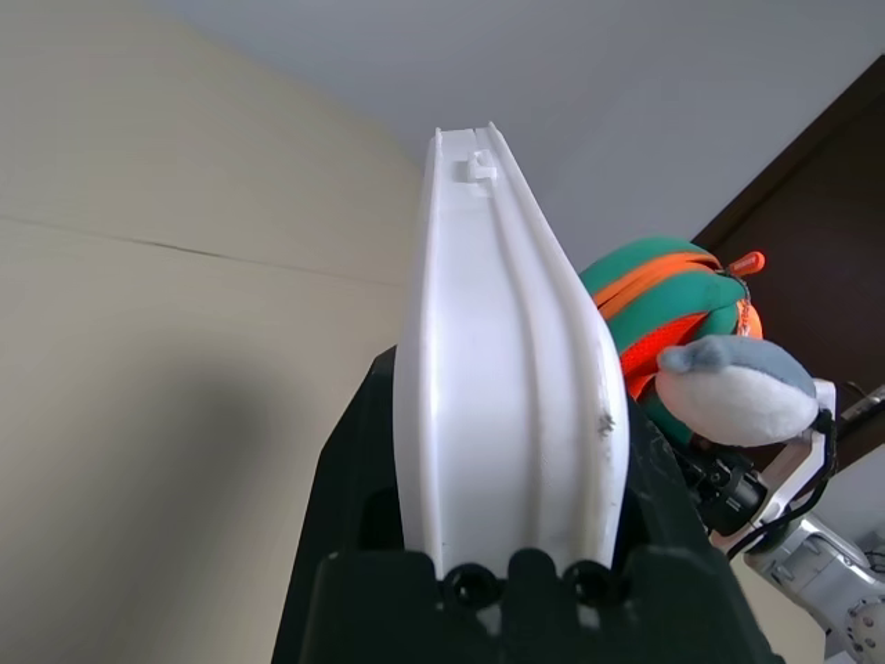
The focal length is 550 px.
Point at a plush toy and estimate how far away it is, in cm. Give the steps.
Position in the image: (739, 390)
Edge pixels: (737, 336), (737, 446)
Apparent size = 446 − 336 = 110 px
True size ≈ 6.7 cm
Distance from the camera = focal length × true size / apparent size = 550 × 6.7 / 110 = 33.5 cm
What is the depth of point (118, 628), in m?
0.21
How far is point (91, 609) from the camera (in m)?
0.21
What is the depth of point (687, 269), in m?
0.36
